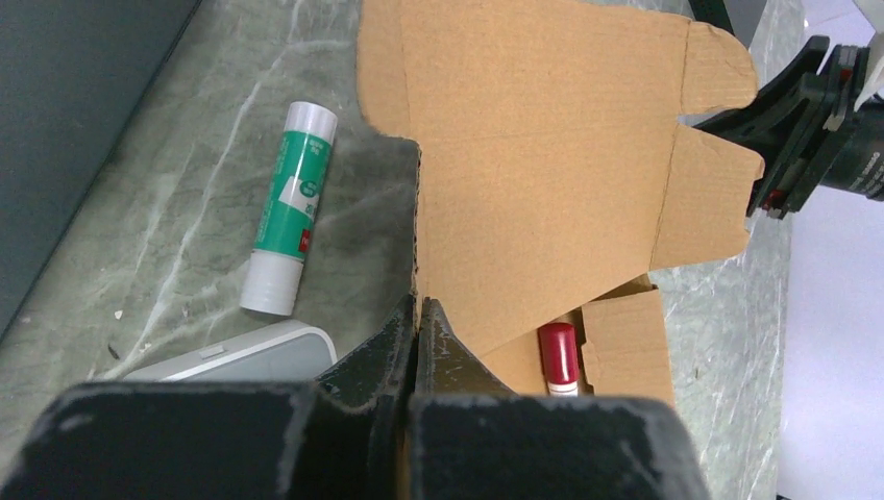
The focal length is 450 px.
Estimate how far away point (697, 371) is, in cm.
43.8
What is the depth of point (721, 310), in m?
0.473
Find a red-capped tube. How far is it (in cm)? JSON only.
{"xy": [558, 354], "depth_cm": 27.3}
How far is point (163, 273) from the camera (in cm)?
15.9
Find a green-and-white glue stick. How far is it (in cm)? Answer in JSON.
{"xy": [288, 208], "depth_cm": 16.8}
